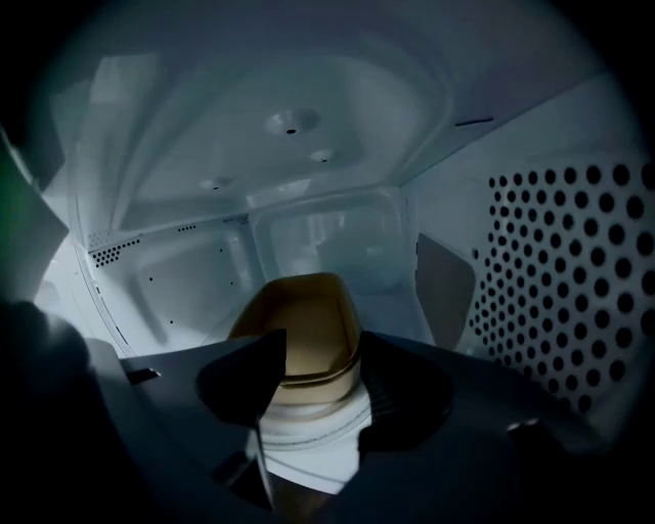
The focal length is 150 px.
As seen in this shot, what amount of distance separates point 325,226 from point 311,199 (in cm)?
5.1

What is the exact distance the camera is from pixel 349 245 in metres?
0.257

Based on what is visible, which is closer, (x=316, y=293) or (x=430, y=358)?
(x=430, y=358)

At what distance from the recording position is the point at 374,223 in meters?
0.232

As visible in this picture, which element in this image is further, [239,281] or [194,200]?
[239,281]

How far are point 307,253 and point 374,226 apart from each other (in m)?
0.129

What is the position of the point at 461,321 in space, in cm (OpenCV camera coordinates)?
(7.6, 3.6, 6.8)

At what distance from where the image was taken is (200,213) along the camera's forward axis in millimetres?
173

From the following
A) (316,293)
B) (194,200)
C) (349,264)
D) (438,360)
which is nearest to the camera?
(438,360)

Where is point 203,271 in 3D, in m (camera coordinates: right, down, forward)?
(-0.198, 0.021, 0.208)

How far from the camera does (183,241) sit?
0.566 feet

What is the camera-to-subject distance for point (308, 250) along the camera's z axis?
0.284 metres

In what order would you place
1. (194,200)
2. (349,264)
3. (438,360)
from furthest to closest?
(349,264)
(194,200)
(438,360)

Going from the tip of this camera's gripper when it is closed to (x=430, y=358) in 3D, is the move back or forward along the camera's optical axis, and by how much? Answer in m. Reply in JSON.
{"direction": "back", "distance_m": 0.056}

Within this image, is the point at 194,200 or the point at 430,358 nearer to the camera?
the point at 430,358

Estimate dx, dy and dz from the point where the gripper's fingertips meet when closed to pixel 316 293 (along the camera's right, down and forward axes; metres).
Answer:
(-0.008, -0.002, 0.117)

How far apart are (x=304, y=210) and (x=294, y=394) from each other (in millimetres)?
247

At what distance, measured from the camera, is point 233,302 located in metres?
0.261

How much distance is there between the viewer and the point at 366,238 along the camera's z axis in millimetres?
244

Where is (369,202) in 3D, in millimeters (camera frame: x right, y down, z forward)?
(65, -85, 222)

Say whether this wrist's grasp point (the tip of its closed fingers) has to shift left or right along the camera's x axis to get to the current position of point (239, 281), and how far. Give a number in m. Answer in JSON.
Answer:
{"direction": "left", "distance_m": 0.167}

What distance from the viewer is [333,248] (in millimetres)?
268

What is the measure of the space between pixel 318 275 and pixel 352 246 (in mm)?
78

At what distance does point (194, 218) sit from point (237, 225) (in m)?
0.094

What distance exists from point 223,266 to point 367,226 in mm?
262

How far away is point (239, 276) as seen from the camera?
286 mm

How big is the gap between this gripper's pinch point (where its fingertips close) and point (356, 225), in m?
0.180
